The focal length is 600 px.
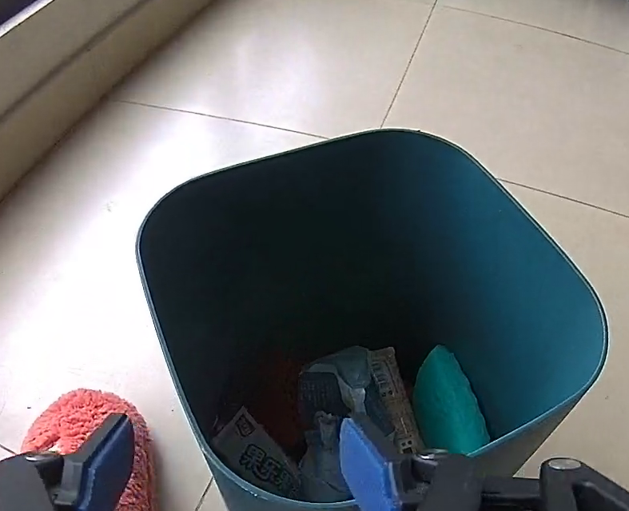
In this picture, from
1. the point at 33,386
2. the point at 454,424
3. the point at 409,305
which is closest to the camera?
the point at 454,424

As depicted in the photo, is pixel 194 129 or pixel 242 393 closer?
pixel 242 393

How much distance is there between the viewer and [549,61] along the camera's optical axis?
1.134m

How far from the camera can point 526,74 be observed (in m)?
1.087

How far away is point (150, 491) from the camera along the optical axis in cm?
49.0

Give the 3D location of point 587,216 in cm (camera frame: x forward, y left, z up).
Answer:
(80.5, -39.6, 6.0)

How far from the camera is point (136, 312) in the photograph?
674 mm

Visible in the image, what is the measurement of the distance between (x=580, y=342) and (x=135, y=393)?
448mm

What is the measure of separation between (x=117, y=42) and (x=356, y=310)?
764 mm

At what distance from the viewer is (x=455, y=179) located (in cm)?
41.0

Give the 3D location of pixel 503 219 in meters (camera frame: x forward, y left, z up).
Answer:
(0.386, -0.126, 0.025)

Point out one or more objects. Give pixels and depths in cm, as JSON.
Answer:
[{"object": "smooth mint-green pouch", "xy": [447, 402], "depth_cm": 45.2}, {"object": "tall dark-teal plastic waste bin", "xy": [371, 301], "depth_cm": 51.0}, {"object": "white printed paper packet", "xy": [263, 457], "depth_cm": 48.5}, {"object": "crumpled grey-blue plastic wrapper", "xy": [343, 389], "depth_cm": 44.7}, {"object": "fluffy coral-red slipper", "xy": [81, 409], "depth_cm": 50.4}, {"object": "glossy beige tiled floor", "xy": [603, 133], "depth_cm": 95.9}]

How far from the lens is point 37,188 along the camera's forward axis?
83.2cm

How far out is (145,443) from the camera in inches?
20.79

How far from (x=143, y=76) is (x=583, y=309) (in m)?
0.947

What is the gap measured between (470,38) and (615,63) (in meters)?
0.340

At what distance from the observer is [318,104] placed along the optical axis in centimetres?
98.4

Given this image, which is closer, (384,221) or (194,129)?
(384,221)
